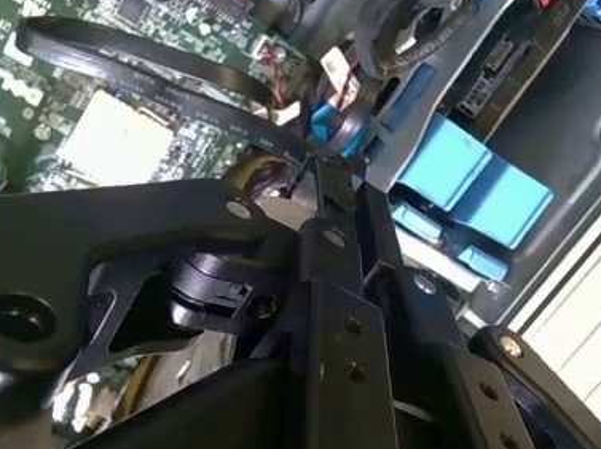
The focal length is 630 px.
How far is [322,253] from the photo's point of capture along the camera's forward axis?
115 millimetres

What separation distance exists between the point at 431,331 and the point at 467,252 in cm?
12.4

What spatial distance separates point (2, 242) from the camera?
0.08 metres

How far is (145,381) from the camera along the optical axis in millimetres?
372

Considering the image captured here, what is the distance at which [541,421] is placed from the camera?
102mm

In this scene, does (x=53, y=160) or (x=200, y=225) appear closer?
(x=200, y=225)

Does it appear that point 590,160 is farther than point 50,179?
No

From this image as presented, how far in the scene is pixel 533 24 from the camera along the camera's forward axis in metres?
0.20

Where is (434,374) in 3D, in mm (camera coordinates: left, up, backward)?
(-20, -23, -95)

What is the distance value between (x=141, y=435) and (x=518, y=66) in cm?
18.5

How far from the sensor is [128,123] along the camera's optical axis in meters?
0.33

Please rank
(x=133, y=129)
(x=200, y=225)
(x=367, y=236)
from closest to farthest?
(x=200, y=225), (x=367, y=236), (x=133, y=129)

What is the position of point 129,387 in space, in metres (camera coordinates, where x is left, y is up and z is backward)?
(0.102, -0.098, -0.379)

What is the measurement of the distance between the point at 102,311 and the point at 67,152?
0.835 ft

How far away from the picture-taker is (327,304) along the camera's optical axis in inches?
3.66

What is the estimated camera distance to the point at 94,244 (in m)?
0.09

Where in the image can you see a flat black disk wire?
(133, 70)

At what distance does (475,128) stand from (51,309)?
0.17 m
